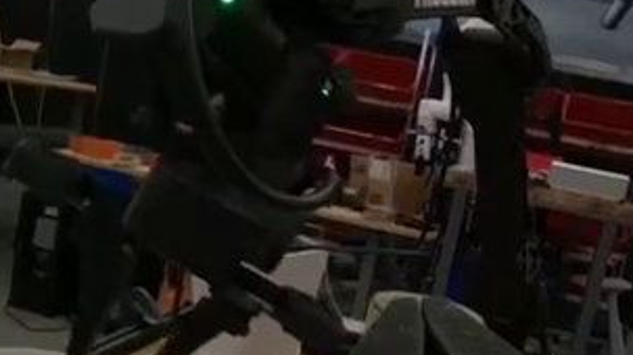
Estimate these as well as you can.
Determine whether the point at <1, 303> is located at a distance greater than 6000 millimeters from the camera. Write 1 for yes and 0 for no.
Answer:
0
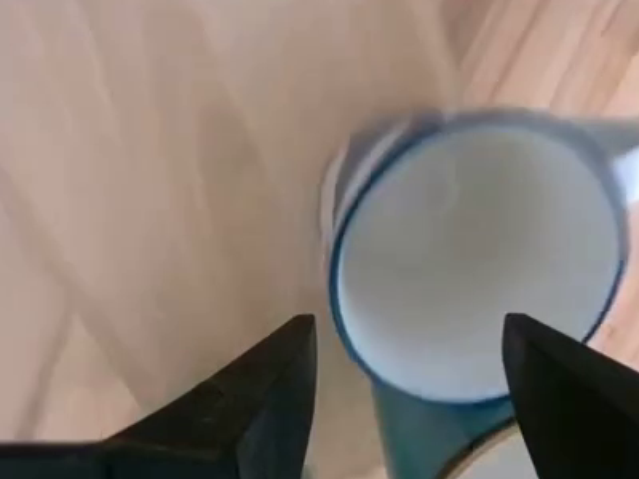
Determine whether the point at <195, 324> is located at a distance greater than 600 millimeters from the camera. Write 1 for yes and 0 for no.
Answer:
0
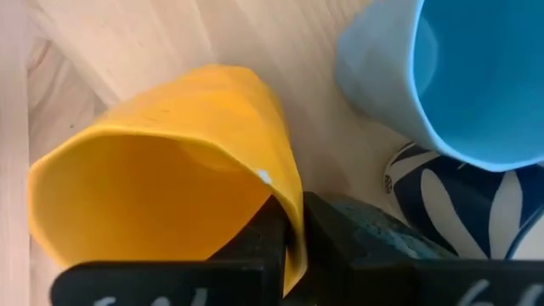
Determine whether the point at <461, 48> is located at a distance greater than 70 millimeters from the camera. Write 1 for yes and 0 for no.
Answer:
1
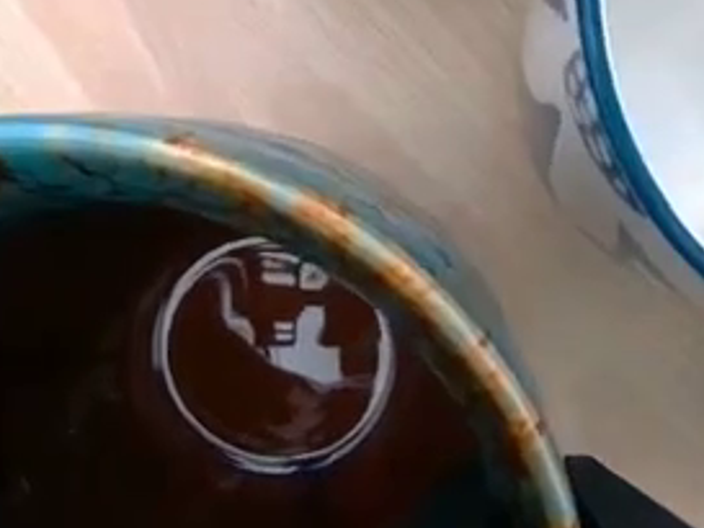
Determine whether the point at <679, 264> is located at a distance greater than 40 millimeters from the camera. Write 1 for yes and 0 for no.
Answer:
1
